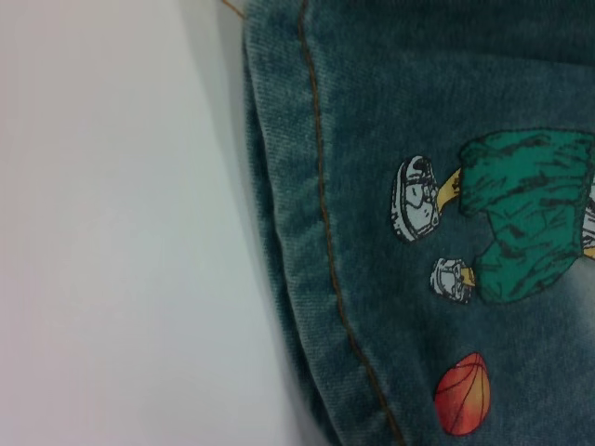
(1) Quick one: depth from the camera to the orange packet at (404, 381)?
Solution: This image doesn't seem to have an orange packet in it.
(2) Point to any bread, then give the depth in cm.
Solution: No bread in view, so I can't say.
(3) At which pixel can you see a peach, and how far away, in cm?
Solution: I don't see any peach in this image.
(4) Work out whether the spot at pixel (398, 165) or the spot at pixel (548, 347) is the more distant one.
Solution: The spot at pixel (548, 347).
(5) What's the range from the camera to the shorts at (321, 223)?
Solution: 15.1 centimetres.
